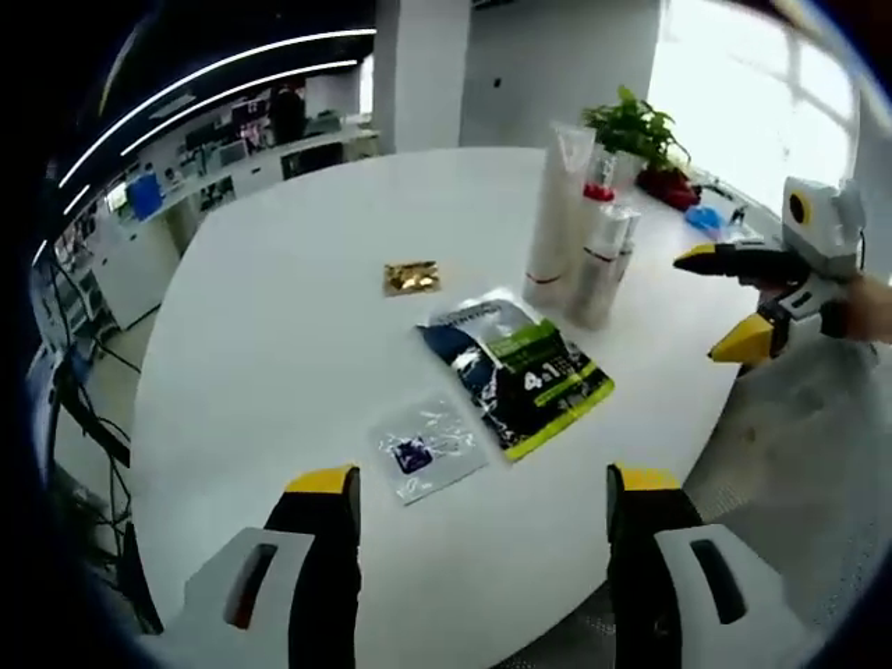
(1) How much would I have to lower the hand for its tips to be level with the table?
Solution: 67 millimetres.
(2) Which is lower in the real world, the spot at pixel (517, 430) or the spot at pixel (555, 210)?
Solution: The spot at pixel (517, 430).
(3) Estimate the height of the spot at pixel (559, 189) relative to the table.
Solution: 128 millimetres.
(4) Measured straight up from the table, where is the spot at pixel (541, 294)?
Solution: 17 millimetres.
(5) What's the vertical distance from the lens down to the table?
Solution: 191 millimetres.
